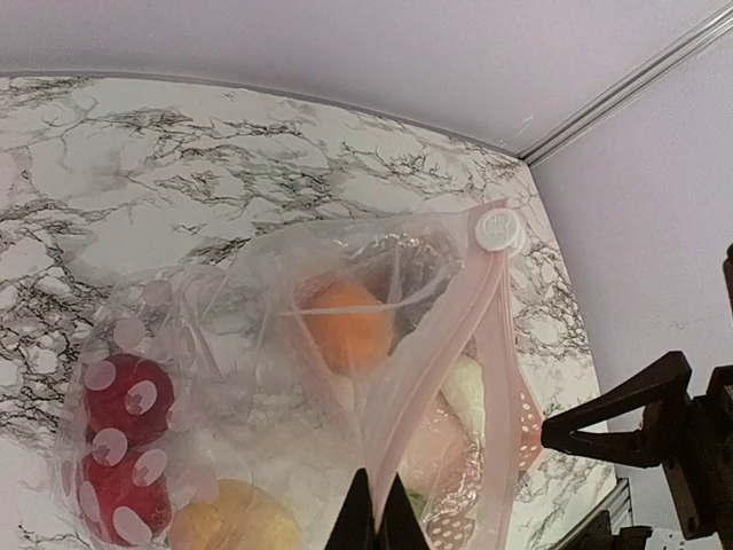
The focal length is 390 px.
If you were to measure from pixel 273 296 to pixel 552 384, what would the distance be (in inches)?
17.94

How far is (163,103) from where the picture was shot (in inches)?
14.99

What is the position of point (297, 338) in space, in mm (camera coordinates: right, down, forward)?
(-72, 53, 359)

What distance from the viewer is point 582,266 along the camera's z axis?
0.71 metres

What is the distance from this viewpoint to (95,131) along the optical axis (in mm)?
326

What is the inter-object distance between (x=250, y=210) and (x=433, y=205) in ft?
0.89

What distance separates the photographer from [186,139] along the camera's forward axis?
15.06 inches

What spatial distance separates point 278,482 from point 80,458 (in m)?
0.17

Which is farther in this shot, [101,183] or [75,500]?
[101,183]

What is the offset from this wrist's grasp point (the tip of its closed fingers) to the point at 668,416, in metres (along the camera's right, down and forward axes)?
(0.145, 0.013, 0.052)

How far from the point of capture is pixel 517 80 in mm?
567

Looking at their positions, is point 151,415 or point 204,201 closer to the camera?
point 151,415

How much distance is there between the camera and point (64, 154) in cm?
29.9

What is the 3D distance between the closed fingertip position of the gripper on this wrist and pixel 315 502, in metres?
0.27

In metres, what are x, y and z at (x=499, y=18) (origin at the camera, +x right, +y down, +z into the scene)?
(0.178, -0.370, 0.438)

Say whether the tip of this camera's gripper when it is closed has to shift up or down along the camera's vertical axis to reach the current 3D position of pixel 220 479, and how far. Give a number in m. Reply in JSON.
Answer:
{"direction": "down", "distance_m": 0.114}

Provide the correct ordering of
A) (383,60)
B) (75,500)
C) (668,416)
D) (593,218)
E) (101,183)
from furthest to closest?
1. (593,218)
2. (383,60)
3. (101,183)
4. (75,500)
5. (668,416)

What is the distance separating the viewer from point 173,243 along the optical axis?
339 mm

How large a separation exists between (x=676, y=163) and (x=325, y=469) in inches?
29.13

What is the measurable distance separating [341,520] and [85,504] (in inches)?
11.46

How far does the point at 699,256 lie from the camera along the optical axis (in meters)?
0.51

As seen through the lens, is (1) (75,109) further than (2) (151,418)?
Yes

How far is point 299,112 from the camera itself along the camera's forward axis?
484mm

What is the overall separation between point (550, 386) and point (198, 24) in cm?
70.8

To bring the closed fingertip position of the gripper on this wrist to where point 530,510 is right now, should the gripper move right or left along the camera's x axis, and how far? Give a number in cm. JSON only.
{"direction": "right", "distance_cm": 21.9}

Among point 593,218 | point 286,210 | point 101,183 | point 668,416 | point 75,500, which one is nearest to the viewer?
point 668,416

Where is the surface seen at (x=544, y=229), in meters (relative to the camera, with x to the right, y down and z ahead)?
(0.338, -0.104, 0.711)
